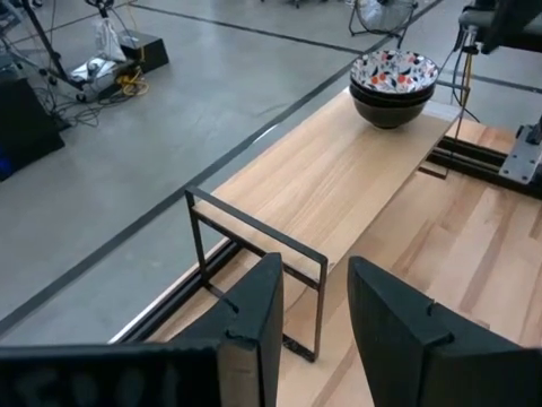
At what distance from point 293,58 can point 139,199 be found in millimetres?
2009

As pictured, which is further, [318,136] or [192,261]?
[192,261]

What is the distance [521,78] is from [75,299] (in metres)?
3.372

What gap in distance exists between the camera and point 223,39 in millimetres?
3784

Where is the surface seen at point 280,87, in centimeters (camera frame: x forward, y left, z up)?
(290.0, -7.8, 91.5)

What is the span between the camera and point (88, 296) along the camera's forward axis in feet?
5.333

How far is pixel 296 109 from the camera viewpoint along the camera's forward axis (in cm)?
264.3

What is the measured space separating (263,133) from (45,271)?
4.782 ft

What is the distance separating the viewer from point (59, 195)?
216.6 centimetres

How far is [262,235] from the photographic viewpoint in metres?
0.408

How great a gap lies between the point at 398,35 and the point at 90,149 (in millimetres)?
2805

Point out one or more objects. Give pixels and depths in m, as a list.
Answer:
- raised wooden shelf (315, 170): 0.497 m

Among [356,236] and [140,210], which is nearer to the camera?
[356,236]

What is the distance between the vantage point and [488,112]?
2.493 metres

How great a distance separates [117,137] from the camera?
2566 millimetres

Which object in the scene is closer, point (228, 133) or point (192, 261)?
point (192, 261)

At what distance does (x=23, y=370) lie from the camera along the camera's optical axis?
0.036m

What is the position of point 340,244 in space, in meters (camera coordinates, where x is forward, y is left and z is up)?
(0.410, -0.078, -0.047)
